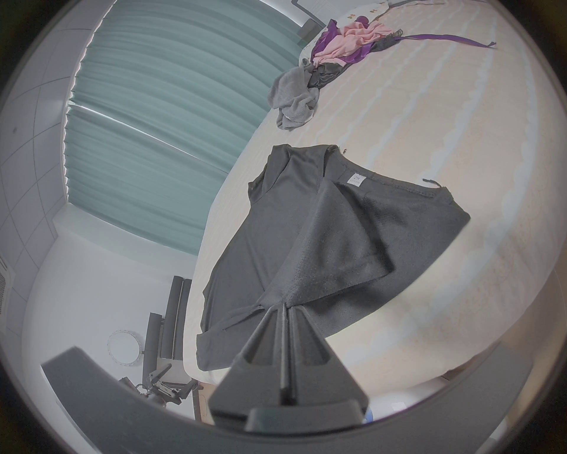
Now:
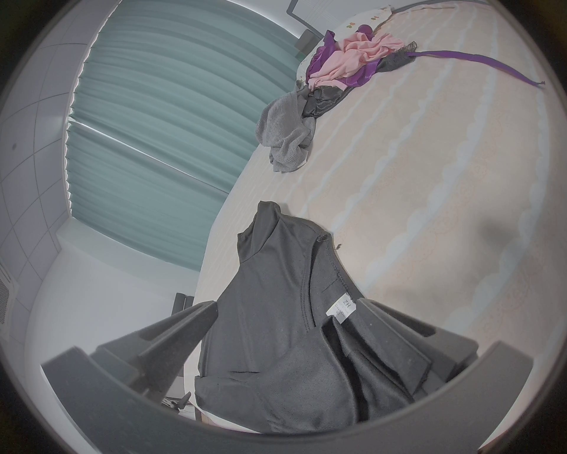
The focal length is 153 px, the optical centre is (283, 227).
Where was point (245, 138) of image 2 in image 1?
[246, 119]
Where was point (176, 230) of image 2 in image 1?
[175, 212]
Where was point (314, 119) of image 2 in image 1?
[317, 89]
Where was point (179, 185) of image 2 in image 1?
[179, 165]
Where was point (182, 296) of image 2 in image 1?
[180, 278]
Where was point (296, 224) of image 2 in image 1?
[309, 149]
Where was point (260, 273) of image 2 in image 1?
[273, 200]
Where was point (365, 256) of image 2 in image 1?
[365, 148]
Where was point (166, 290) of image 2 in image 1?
[164, 273]
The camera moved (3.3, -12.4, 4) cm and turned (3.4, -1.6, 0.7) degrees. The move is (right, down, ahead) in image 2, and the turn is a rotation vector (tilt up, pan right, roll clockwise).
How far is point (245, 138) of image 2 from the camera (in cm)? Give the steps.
Match in image 1: (246, 119)
Lens distortion: too large to triangulate
Depth: about 135.4 cm
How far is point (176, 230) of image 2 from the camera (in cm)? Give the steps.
Match in image 1: (175, 212)
Lens distortion: too large to triangulate
Depth: about 192.3 cm
